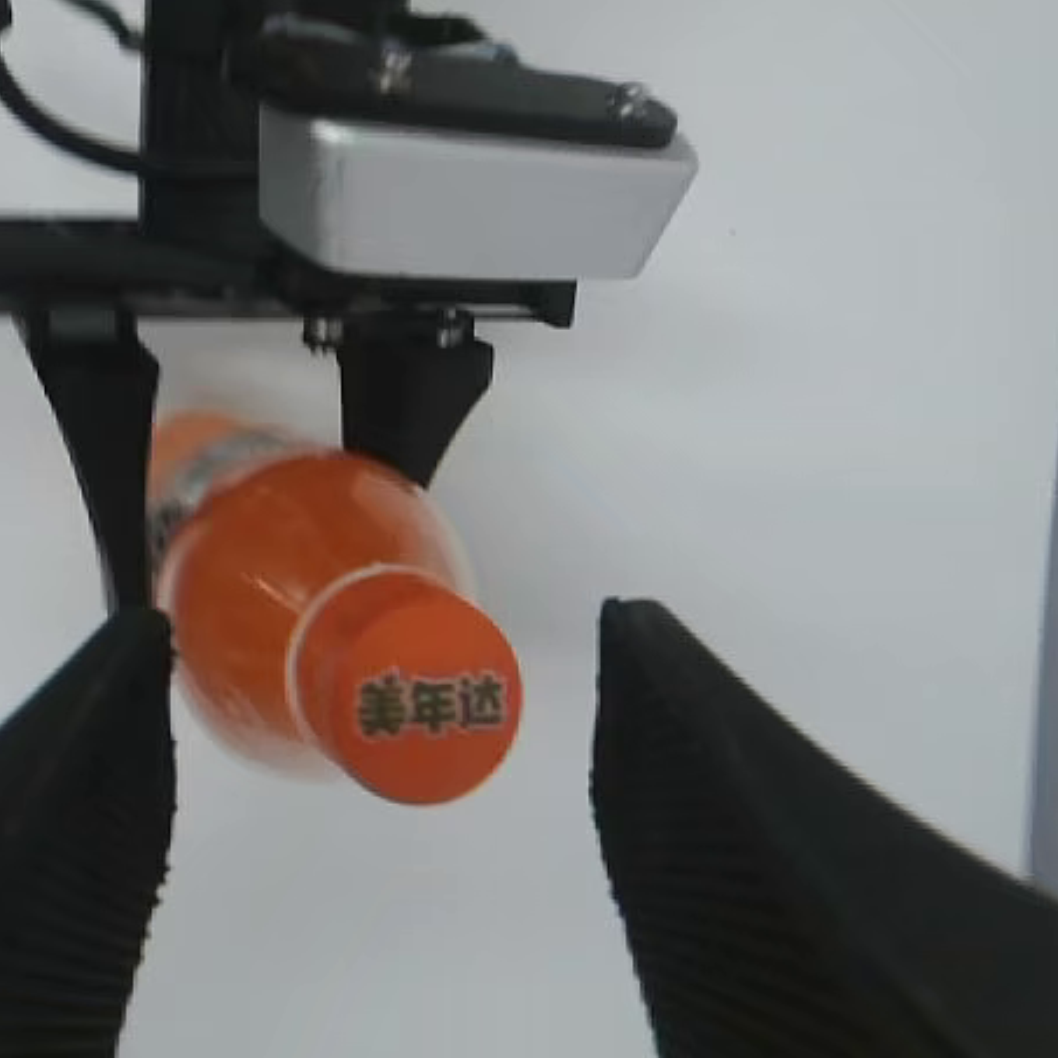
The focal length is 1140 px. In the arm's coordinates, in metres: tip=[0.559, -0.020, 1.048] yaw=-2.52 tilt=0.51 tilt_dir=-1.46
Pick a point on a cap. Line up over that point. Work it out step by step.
Cap: at (414, 692)
Where the gripper would land: (302, 634)
Offset right in the image: about 0.014 m
Offset up in the image: about -0.008 m
Image right, in the arm's axes = (cos(yaw), sin(yaw)) = (cos(-2.52), sin(-2.52)) = (-0.813, -0.582)
Image up, in the arm's axes = (-sin(yaw), cos(yaw)) = (0.582, -0.813)
Move = offset right * image right + offset up * image up = 0.014 * (-0.813, -0.582) + (-0.008) * (0.582, -0.813) = (-0.016, -0.002) m
New position = tip + move = (0.559, -0.020) + (-0.016, -0.002) = (0.543, -0.022) m
Distance to move = sqrt((-0.016)^2 + (-0.002)^2) = 0.016 m
Lined up to begin with (within 0.02 m)? 0.016 < 0.02, so yes
